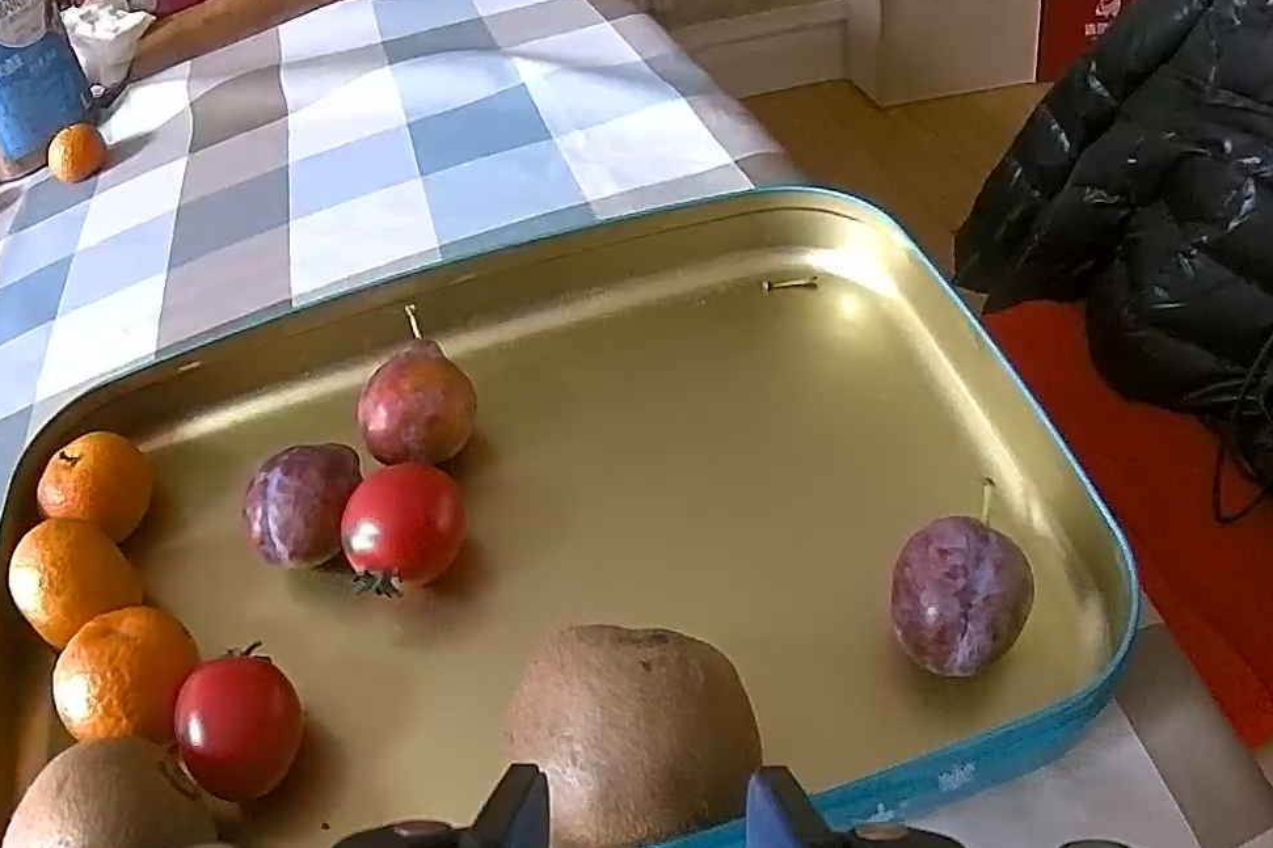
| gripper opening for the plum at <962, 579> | 3 cm. |
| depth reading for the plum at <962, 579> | 22 cm. |
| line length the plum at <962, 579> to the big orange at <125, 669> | 21 cm. |
